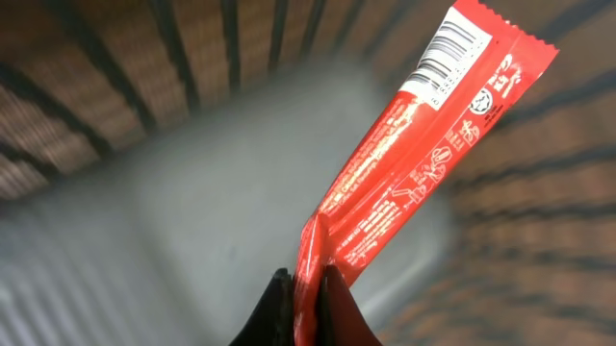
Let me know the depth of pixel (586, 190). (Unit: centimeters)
17.1 cm.

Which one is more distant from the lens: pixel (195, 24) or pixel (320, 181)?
Pixel (320, 181).

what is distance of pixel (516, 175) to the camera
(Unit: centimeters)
20.4 cm.

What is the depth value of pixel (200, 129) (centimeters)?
23.7 cm.

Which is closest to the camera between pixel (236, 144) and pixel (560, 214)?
Pixel (560, 214).

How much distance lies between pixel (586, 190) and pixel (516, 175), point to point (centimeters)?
3.8 cm.

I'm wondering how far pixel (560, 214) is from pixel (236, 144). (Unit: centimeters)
22.1 cm.

